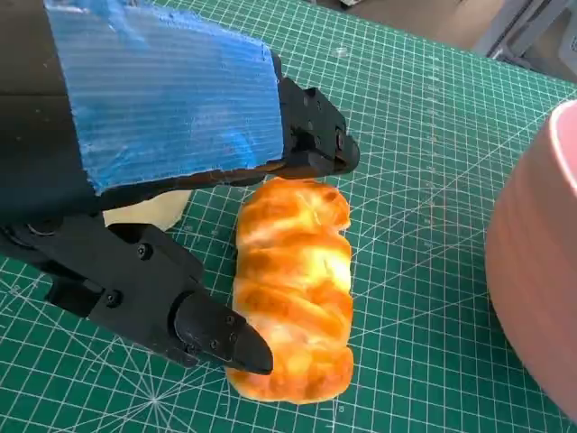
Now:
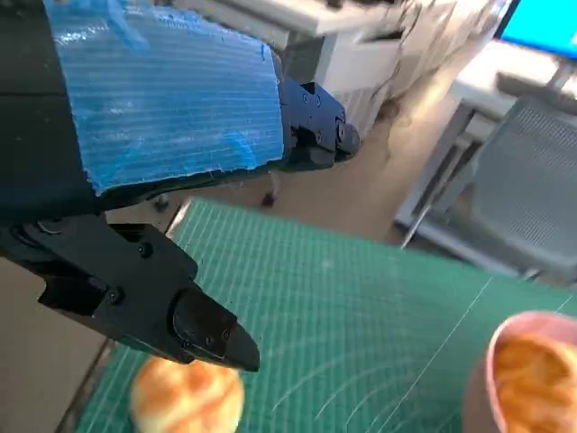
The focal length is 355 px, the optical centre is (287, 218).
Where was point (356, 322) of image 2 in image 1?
[377, 120]
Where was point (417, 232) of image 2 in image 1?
hidden
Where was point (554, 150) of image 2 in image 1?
out of view
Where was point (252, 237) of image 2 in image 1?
[254, 13]
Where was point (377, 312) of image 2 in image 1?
[408, 112]
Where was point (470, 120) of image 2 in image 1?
out of view
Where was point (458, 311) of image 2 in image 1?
[521, 125]
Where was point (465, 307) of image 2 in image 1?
[533, 121]
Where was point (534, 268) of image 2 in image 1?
out of view
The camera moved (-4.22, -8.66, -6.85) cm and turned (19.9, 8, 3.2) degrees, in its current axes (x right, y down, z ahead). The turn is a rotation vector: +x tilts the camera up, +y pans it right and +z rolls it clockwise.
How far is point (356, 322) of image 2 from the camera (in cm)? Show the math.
Match in image 1: (377, 120)
Lens distortion: small
Without the rotation = (377, 120) rotated by (-19.9, -8, -3.2) degrees = (321, 243)
Disparity in y = 243 - 322 = -79 px
Pixels from centre = 243 - 218 = 25 px
Depth = (focal length * move down - pixels from centre * move ahead) / disparity = (355 * (-8.66) - 25 * (-6.85)) / (-79) = (-3074.3 - (-171.25)) / (-79) = -2903.05 / (-79) = 36.7 cm
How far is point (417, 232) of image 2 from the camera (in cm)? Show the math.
Match in image 1: hidden, so can't triangulate
Depth ≈ 122.5 cm
